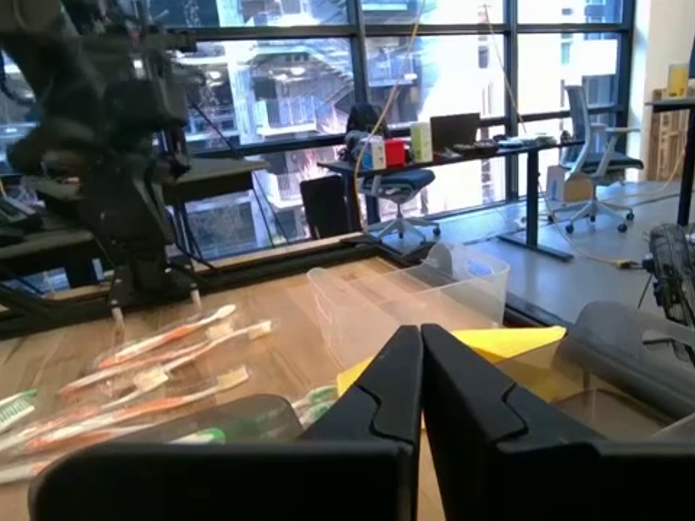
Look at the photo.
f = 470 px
Say which is nearer to the lens: pixel x=291, y=39 or pixel x=665, y=172. Format: JSON
Answer:
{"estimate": "pixel x=291, y=39"}
I need to know which of pixel x=367, y=146 and pixel x=133, y=277 is farther from the camera. Format: JSON
Answer:
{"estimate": "pixel x=367, y=146"}
What is the distance between the camera and pixel x=565, y=288 (metres)? Roughly is fine. Format: JSON
Answer:
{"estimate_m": 2.7}
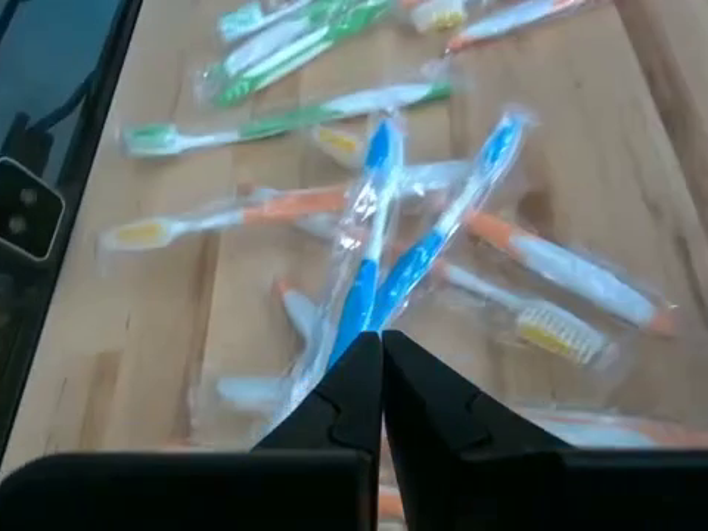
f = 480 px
Say which is nearer to the lens: pixel x=403, y=270 or pixel x=599, y=139. Format: JSON
Answer:
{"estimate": "pixel x=403, y=270"}
I need to know which of pixel x=704, y=428 and pixel x=40, y=384 is farther from the camera. Format: JSON
Answer:
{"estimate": "pixel x=40, y=384"}
What is the distance between the camera and pixel x=316, y=275 (metres)? Roughly is fine. Format: JSON
Answer:
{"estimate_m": 0.2}
